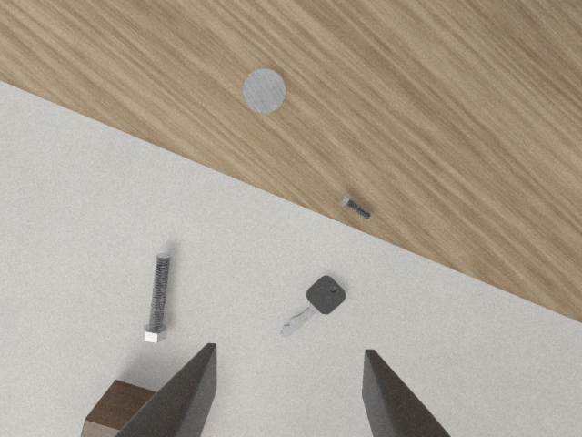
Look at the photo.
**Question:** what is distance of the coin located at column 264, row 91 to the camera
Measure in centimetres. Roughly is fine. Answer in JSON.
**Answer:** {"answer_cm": 21}

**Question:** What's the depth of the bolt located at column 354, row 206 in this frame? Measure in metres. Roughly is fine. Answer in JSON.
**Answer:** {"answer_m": 0.21}

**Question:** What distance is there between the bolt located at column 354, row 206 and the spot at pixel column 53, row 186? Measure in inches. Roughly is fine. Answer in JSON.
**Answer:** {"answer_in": 7}

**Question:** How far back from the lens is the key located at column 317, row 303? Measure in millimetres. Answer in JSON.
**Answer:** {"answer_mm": 225}

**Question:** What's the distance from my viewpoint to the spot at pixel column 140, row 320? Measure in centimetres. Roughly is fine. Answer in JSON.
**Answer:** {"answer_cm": 23}

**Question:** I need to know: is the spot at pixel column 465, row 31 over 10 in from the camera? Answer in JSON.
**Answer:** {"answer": false}

